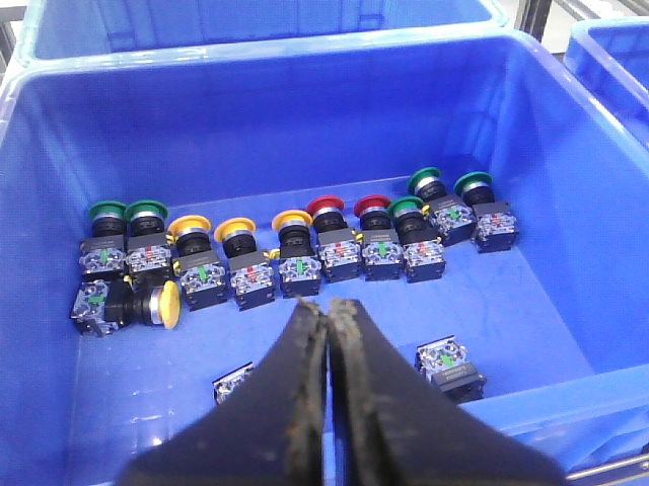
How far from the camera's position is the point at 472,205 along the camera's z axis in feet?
1.597

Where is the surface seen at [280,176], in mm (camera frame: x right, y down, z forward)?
(-45, -44, 499)

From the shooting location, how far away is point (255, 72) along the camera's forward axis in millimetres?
408

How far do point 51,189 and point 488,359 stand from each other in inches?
14.58

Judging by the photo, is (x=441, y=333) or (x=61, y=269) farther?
(x=441, y=333)

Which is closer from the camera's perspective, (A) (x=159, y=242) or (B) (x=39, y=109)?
(B) (x=39, y=109)

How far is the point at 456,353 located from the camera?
1.234 feet

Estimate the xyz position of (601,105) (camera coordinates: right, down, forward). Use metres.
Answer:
(0.203, -0.084, 0.368)

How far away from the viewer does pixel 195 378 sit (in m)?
0.386

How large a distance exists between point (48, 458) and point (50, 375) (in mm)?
52

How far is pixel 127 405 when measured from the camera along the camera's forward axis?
0.369 m

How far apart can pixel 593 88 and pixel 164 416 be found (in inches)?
17.22

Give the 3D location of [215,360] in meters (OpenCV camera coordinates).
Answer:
(-0.087, 0.112, 0.396)

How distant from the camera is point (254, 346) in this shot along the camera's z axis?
16.02 inches

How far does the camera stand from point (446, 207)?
0.475 m

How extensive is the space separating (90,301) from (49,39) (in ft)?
0.760

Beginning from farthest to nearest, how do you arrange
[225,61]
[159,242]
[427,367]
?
1. [159,242]
2. [225,61]
3. [427,367]

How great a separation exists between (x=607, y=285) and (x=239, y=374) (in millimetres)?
278

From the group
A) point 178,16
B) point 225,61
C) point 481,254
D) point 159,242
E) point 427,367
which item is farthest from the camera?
point 178,16

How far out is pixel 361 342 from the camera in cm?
9.9

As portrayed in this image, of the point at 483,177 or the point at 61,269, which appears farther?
the point at 483,177

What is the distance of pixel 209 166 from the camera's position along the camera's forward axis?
0.469 metres

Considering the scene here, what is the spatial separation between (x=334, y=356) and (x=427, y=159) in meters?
0.443
